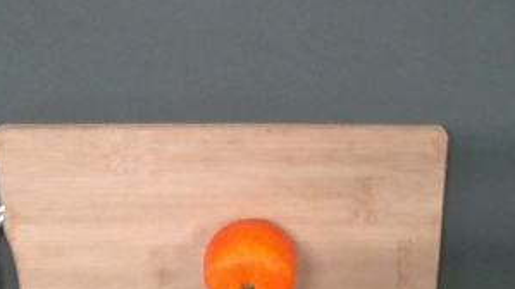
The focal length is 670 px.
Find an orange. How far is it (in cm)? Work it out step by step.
Position in the image: (250, 264)
Opposite edges: (204, 269), (295, 269)
Span in pixels = 295 − 204 = 91 px
Actual span ≈ 6.3 cm
Depth = focal length × actual span / span in pixels = 670 × 6.3 / 91 = 46.4 cm
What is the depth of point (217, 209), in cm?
50.1
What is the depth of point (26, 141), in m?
0.488
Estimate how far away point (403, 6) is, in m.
0.463
